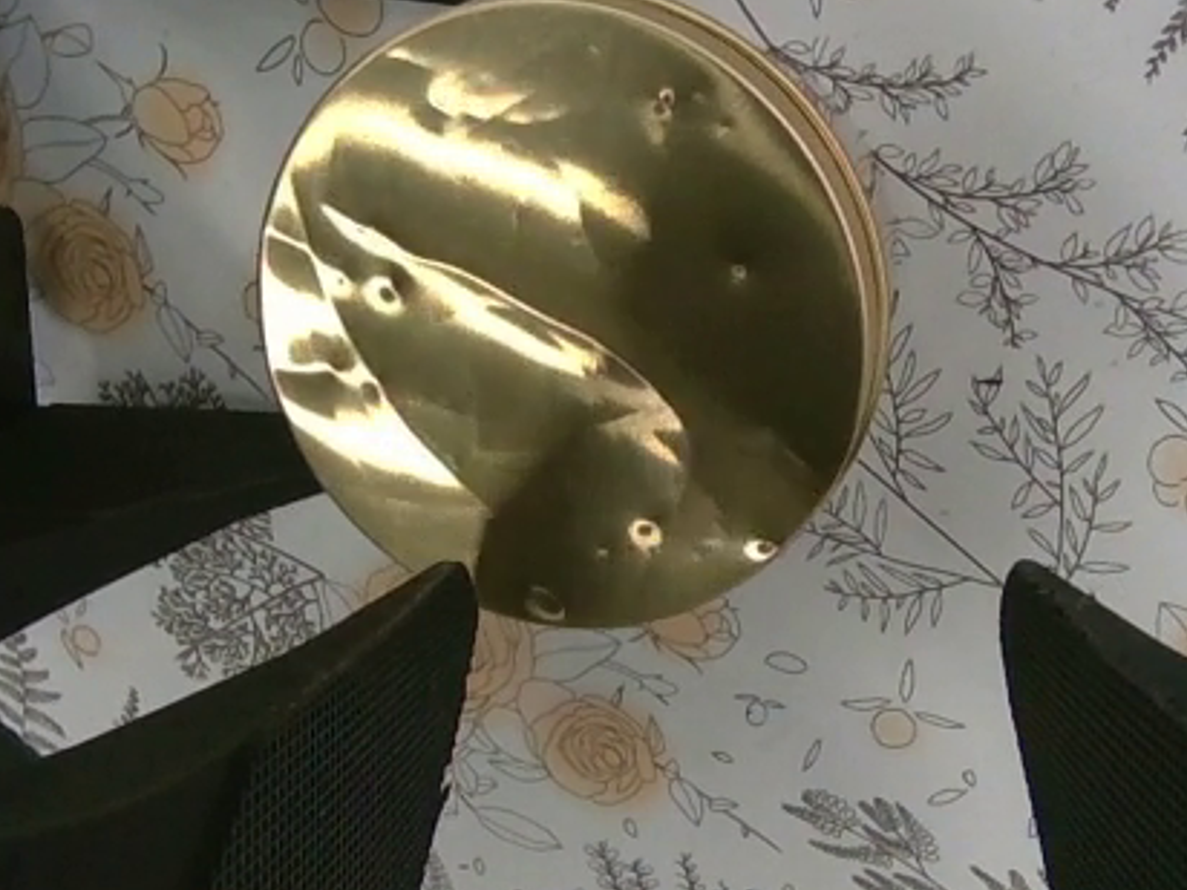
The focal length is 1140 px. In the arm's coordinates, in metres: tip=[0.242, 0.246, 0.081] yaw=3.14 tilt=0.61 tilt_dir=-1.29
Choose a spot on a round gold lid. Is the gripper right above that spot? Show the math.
Round gold lid: at (574, 352)
Spot straight below the gripper: (734, 584)
Error right in the image: about -0.020 m
Error up in the image: about 0.030 m
Image right, in the arm's axes = (cos(yaw), sin(yaw)) = (cos(3.14), sin(3.14)) = (-1.000, 0.002)
Image up, in the arm's axes = (-sin(yaw), cos(yaw)) = (-0.002, -1.000)
Move = error right * image right + error up * image up = -0.020 * (-1.000, 0.002) + 0.030 * (-0.002, -1.000) = (0.020, -0.030) m
Target = tip + move = (0.242, 0.246) + (0.020, -0.030) = (0.262, 0.216) m
Distance to move = sqrt(0.020^2 + (-0.030)^2) = 0.036 m
Lined up (within 0.02 m)? 0.036 >= 0.02, so no
